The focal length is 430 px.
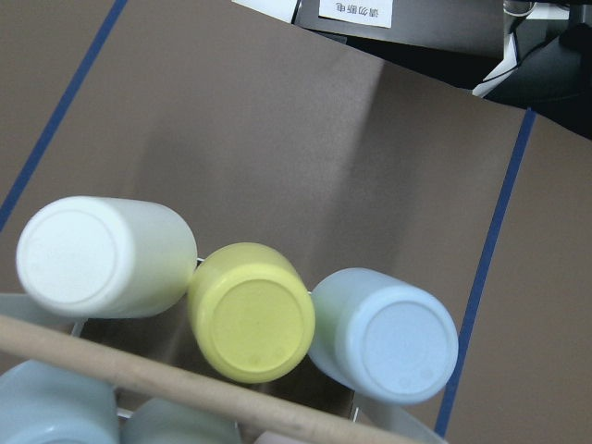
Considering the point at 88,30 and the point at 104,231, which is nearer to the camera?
the point at 104,231

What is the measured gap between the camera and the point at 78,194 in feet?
1.189

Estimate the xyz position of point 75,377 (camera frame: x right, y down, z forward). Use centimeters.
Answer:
(-12.3, 8.7, 23.7)

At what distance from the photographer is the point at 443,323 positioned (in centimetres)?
21.0

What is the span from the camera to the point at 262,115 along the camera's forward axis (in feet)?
1.285

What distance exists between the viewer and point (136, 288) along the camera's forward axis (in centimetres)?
21.4

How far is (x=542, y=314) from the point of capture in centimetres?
38.1

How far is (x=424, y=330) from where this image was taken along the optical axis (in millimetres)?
209

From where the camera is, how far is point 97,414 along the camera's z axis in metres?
0.210

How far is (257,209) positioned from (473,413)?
251 mm

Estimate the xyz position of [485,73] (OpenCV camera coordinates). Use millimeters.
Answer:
(218, -171, 496)

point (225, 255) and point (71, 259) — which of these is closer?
point (71, 259)

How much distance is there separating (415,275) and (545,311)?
0.400 feet

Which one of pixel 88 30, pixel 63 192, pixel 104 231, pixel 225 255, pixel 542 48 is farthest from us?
pixel 542 48

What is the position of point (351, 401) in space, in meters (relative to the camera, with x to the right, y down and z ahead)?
(0.044, 0.149, 0.350)

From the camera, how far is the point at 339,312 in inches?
8.73

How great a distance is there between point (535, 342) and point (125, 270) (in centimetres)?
34.8

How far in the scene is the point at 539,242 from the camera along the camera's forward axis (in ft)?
1.289

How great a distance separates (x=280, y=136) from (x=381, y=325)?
0.229m

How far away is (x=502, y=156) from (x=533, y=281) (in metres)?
0.119

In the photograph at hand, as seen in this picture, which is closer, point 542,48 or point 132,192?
point 132,192

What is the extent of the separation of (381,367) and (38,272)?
16.8 cm

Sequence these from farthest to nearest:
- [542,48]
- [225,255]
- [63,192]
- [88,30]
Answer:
[542,48] > [88,30] > [63,192] > [225,255]
